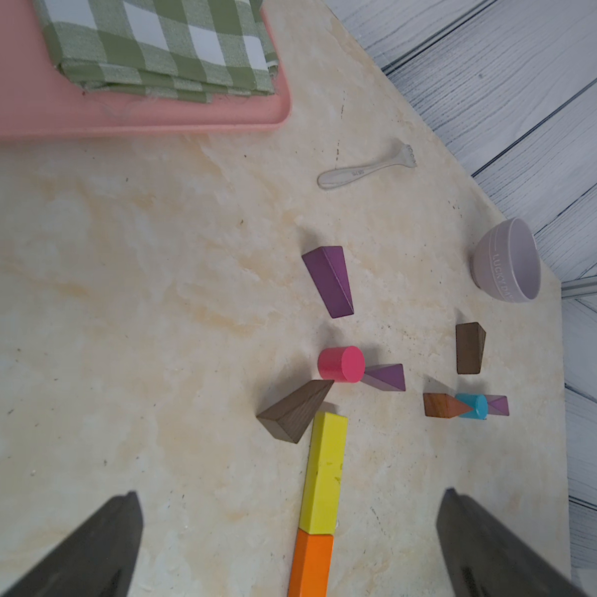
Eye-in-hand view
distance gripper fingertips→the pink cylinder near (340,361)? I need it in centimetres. The distance from the fingertips to the pink cylinder near (340,361) is 19.4 cm.
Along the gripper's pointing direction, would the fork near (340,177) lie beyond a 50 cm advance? nope
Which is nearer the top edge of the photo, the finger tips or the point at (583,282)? The point at (583,282) is closer to the top edge than the finger tips.
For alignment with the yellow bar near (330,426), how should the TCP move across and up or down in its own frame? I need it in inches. To center the yellow bar near (330,426) on the tool axis, the gripper moves 1.7 in right and 4.7 in down.
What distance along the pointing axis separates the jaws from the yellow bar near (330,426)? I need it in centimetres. Counting only the direction the gripper points, the yellow bar near (330,426) is ahead of the jaw tips by 15.3 cm.
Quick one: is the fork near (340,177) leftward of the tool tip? nope
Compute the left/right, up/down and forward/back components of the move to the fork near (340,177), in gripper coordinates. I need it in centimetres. Using the gripper's own axes, the move from the fingertips to the fork near (340,177) is 6.3 cm right, 5.1 cm up and 31.2 cm forward.
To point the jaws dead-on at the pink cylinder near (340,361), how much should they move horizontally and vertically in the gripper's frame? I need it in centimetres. To center the pink cylinder near (340,361) on the tool axis, the gripper moves 5.1 cm right and 7.1 cm down.
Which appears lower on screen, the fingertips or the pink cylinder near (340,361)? The fingertips are lower in the photo.
